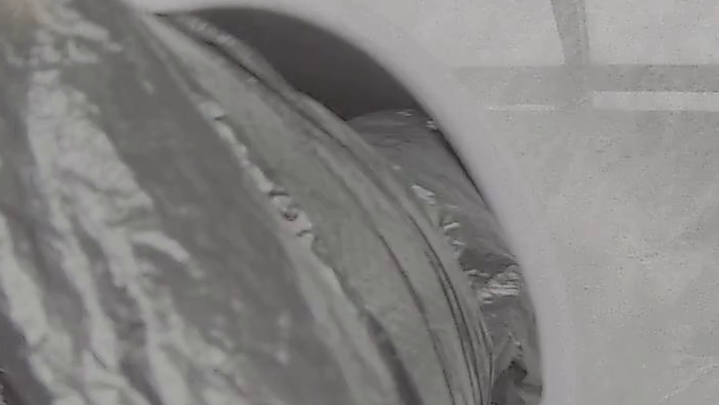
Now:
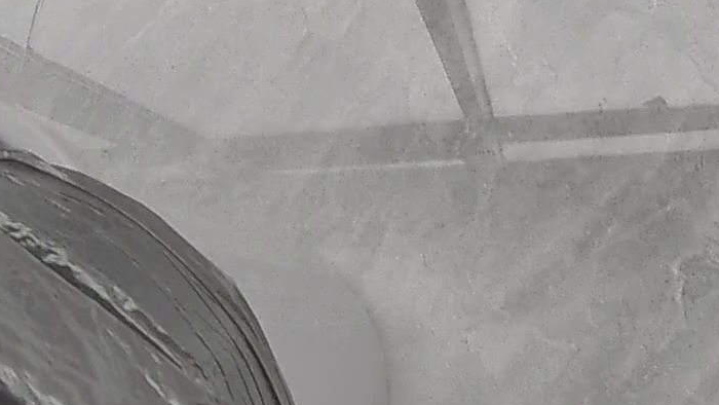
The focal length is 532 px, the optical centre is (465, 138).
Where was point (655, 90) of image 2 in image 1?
out of view
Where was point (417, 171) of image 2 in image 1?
[605, 102]
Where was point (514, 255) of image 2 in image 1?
[694, 188]
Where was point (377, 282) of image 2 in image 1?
[561, 206]
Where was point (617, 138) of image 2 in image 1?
out of view
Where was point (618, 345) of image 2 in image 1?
out of view
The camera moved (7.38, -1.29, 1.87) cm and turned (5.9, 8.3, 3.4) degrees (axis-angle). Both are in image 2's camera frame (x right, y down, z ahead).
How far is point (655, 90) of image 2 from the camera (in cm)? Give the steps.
Match in image 1: out of view, so can't triangulate
Depth by eye ~ 34.6 cm
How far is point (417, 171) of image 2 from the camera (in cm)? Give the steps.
Match in image 1: (605, 102)
Lens distortion: small
Without the rotation = (605, 102) rotated by (-5.9, -8.3, -3.4) degrees = (524, 151)
Disparity in x = 524 - 417 = 107 px
Pixels from centre = 524 - 465 = 59 px
Depth = (focal length * move right - pixels from centre * move ahead) / disparity = (532 * 7.38 - 59 * 1.87) / 107 = (3926.16 - 110.33) / 107 = 3815.83 / 107 = 35.7 cm
